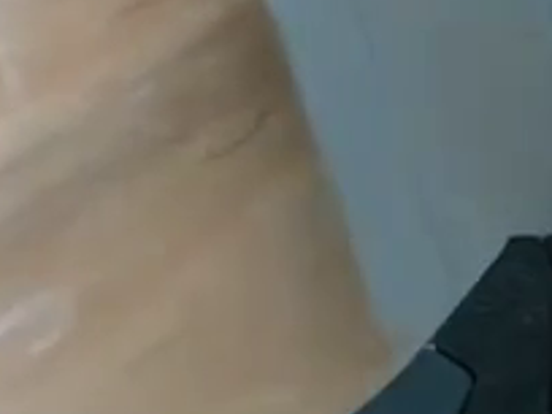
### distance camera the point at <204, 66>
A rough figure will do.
~207 millimeters

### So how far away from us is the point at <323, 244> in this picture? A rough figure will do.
~210 millimeters

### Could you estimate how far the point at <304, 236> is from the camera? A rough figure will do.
~209 millimeters

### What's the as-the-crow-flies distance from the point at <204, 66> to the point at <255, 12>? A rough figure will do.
~20 millimeters

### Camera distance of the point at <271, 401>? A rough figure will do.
~198 millimeters

